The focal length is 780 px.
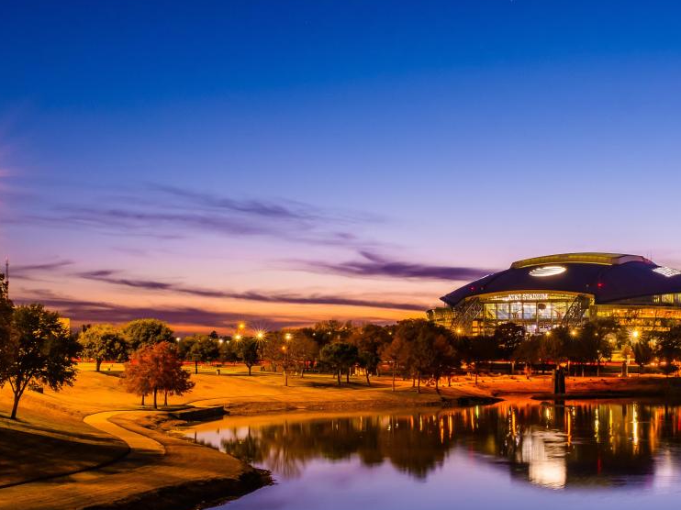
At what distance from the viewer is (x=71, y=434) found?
1888 inches

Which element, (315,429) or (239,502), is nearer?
(239,502)

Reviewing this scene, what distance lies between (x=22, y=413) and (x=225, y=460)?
63.9 ft

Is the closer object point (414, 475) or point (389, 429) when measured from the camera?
point (414, 475)

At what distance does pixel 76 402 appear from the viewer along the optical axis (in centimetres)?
7647

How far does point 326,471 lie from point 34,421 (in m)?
20.3

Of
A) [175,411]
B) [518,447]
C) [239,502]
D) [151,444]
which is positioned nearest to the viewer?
[239,502]

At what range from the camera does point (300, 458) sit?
55524mm

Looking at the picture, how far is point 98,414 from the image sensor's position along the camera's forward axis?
227 feet

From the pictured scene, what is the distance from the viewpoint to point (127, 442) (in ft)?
161

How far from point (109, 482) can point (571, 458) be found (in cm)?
3649

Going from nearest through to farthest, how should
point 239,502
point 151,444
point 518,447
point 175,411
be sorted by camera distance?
point 239,502 < point 151,444 < point 518,447 < point 175,411

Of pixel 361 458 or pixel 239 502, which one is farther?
pixel 361 458

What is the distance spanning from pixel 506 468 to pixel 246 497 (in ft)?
71.0

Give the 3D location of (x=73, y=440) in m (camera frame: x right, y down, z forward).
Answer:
(-15.77, 11.00, 45.02)

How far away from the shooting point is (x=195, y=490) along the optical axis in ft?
123

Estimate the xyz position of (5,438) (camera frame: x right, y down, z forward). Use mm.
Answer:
(-17983, 9903, 40696)

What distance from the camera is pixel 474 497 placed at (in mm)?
43353

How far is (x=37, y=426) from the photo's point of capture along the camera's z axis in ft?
159

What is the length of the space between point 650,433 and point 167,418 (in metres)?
46.2

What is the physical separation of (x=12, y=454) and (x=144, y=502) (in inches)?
354

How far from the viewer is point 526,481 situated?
160ft

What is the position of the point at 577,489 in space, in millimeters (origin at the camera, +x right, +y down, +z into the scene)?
(13666, 13569, 45834)
